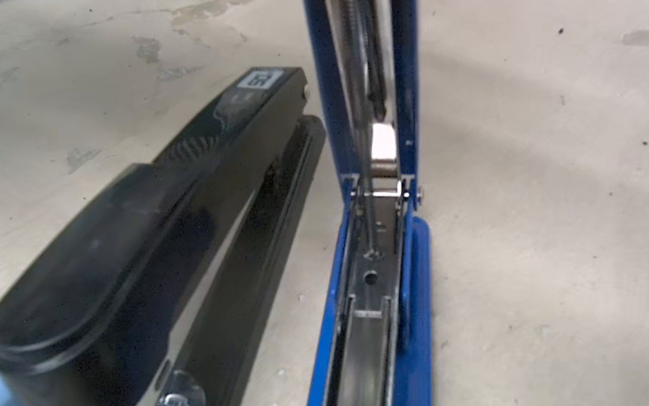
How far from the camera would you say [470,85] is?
0.742 ft

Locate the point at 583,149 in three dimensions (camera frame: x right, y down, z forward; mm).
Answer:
(102, -19, 185)

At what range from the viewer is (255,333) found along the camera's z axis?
0.155 meters

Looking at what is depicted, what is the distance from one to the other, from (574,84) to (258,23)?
187mm

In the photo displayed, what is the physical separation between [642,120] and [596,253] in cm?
7.1

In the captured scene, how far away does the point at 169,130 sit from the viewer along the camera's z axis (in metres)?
0.248

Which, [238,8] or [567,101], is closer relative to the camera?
[567,101]

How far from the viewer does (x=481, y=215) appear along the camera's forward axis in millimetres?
173

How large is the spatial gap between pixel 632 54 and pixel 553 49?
3.5 cm

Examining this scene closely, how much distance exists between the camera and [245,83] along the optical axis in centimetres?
18.9

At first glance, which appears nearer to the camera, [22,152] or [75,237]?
[75,237]

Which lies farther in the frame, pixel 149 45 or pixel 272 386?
pixel 149 45

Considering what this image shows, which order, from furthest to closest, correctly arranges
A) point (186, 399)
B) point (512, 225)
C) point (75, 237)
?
point (512, 225) > point (186, 399) > point (75, 237)

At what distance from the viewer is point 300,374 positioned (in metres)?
0.146

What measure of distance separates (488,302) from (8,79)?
316 millimetres

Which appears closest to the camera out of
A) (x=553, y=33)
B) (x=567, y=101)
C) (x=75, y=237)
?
(x=75, y=237)

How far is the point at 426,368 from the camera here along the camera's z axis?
0.125 metres

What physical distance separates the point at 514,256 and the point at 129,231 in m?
0.117

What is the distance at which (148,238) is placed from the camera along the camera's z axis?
112 mm

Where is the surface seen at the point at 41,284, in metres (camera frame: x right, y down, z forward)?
(-0.058, 0.016, 0.105)

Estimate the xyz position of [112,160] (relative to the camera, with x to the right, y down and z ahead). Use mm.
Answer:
(-99, -18, 241)

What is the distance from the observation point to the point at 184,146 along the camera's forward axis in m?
0.149

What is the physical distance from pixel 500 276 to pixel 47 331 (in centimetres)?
12.5
